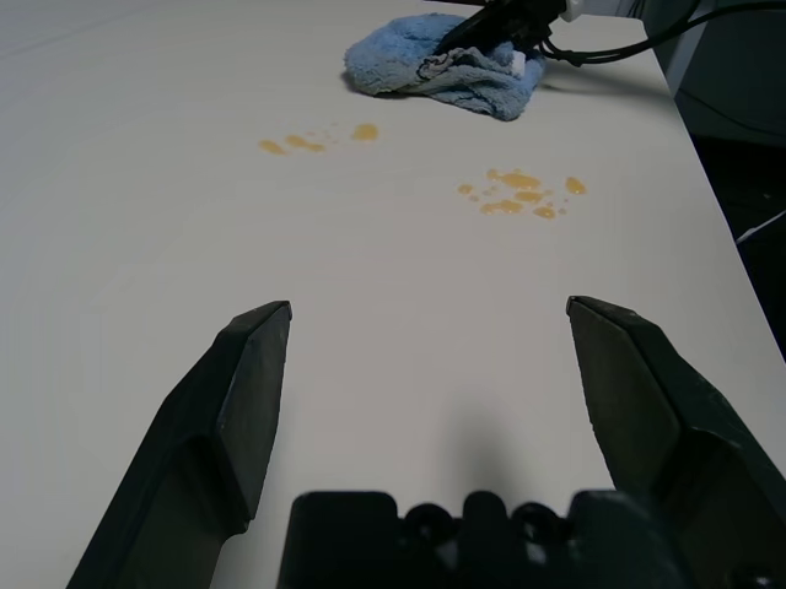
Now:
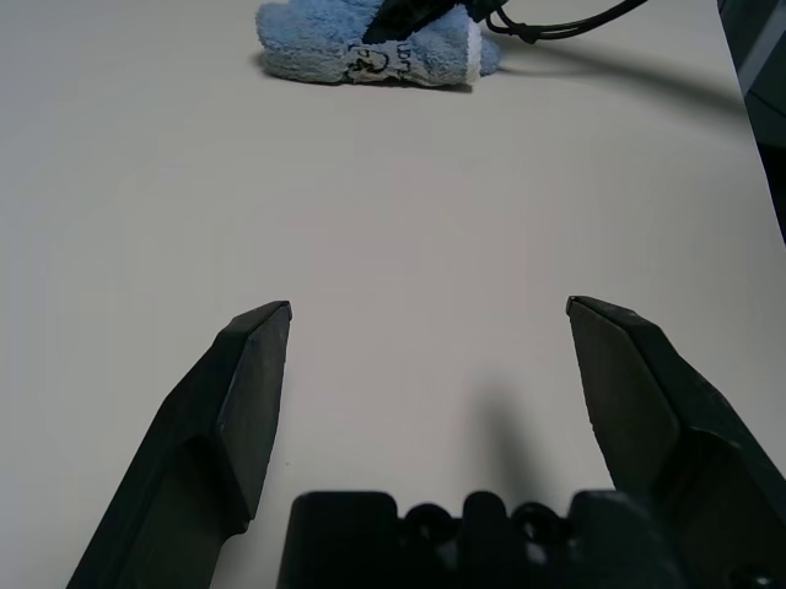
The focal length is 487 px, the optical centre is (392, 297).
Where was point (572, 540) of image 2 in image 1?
on the gripper
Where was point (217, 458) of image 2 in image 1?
on the gripper
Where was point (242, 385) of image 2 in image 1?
on the gripper
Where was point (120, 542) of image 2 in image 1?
on the gripper
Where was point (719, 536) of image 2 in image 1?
on the gripper
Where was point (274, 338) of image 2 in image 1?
on the gripper
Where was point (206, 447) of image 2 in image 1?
on the gripper
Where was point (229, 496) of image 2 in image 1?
on the gripper
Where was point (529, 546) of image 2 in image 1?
on the gripper
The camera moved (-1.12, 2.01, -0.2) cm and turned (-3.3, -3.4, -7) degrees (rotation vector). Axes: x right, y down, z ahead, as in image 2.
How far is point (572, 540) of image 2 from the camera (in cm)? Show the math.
Same point in image 1: it moves with the camera, so can't triangulate
Estimated depth ≈ 5.9 cm
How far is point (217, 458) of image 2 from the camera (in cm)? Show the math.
Same point in image 1: it moves with the camera, so can't triangulate
Estimated depth ≈ 7.7 cm
